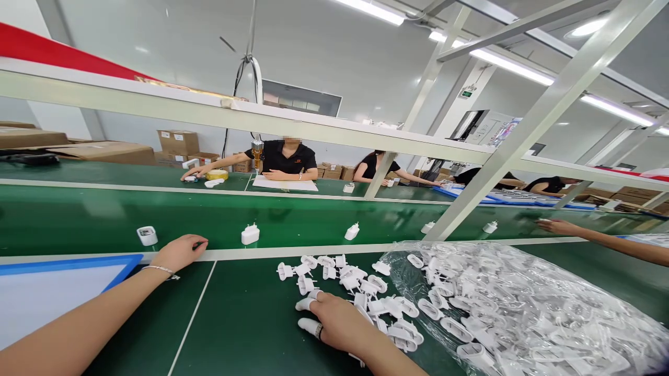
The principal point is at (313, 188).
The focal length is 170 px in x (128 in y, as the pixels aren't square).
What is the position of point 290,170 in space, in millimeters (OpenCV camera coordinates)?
(-179, -193, 1322)

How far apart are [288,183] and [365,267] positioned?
28.30 inches

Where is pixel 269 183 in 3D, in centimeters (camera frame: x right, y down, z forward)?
(-26.2, -4.5, 98.8)

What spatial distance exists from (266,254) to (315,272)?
0.467ft

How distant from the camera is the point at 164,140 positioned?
125.28 inches

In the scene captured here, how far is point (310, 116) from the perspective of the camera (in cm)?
29.6

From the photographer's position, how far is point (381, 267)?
0.446 m

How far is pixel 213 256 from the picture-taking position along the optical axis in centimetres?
41.4

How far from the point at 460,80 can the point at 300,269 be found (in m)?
5.522

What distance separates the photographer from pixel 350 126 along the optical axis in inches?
12.28

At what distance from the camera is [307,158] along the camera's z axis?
1.277 meters

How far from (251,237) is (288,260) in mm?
138

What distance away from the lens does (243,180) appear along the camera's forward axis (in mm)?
1006

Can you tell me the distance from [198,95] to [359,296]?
580 mm

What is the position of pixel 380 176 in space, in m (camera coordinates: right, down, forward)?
(0.366, -0.089, 0.905)

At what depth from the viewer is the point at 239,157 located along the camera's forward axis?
1188 millimetres

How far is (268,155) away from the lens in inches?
50.80

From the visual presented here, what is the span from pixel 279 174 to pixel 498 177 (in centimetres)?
96.9
